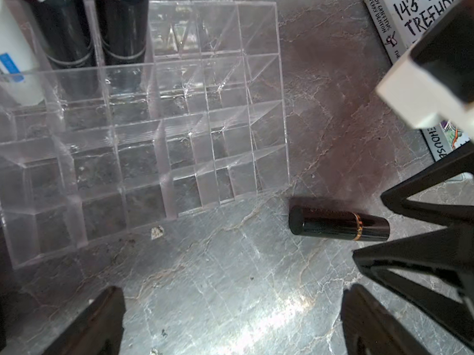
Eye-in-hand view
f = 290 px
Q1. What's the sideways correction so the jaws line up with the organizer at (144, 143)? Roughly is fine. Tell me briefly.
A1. For the organizer at (144, 143): 6cm left.

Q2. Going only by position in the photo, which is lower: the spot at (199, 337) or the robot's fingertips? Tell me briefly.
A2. The spot at (199, 337) is lower in the photo.

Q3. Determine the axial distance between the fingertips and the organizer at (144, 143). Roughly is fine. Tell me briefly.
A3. Roughly 11cm ahead of the tips.

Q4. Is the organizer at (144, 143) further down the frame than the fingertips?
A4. No.

